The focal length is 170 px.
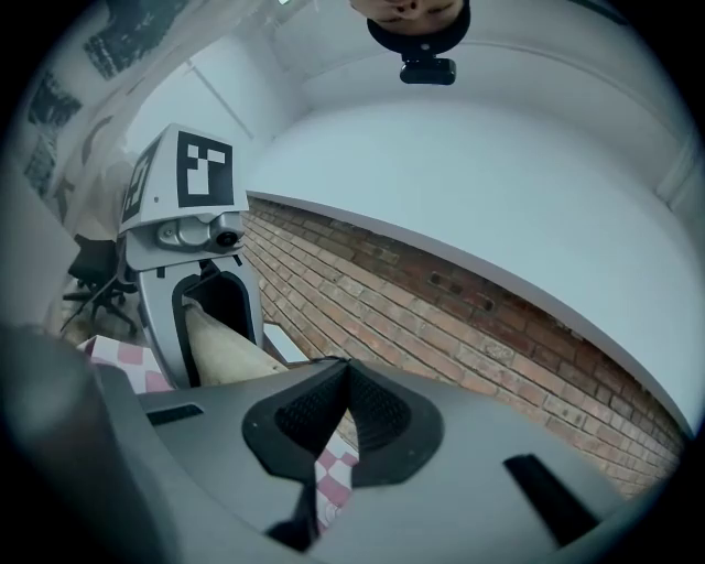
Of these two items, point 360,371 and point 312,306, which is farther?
point 312,306

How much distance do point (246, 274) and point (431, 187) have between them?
23.72 inches

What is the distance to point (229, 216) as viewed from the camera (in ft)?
0.383

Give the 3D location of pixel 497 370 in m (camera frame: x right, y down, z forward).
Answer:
(0.418, 0.266, 0.362)

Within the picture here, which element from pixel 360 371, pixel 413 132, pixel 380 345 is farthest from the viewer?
pixel 413 132

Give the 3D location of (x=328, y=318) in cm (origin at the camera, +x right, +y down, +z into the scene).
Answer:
(-9.6, 14.9, 62.1)

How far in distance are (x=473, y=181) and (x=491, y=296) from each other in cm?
39.7

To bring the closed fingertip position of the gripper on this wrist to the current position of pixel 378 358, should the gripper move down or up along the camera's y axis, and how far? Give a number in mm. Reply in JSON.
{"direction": "down", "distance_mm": 200}

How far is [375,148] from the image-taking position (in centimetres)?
70.8

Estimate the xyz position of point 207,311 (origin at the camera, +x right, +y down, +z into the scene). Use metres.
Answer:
(-0.162, 0.035, 0.148)

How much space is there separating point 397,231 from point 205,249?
0.518 metres

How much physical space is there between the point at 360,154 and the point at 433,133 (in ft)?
1.243

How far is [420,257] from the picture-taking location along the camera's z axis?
0.583 metres

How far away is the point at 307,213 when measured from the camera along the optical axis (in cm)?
92.9

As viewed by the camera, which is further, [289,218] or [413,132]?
[289,218]

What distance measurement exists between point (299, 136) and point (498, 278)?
71.91 inches

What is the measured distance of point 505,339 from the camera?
38.4 centimetres

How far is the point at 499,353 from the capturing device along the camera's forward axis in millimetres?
377

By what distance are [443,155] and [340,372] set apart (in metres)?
0.807

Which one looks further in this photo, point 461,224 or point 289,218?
point 289,218

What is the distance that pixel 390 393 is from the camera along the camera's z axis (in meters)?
0.070

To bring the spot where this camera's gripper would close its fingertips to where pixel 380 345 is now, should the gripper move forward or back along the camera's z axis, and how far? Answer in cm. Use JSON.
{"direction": "forward", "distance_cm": 41.2}

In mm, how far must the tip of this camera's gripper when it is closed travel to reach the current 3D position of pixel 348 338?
483

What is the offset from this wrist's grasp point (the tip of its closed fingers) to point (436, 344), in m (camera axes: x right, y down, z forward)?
(0.259, 0.144, 0.353)

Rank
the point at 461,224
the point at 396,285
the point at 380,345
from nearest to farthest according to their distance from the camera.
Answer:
the point at 461,224, the point at 380,345, the point at 396,285

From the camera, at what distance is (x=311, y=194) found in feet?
2.428

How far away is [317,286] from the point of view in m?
0.697
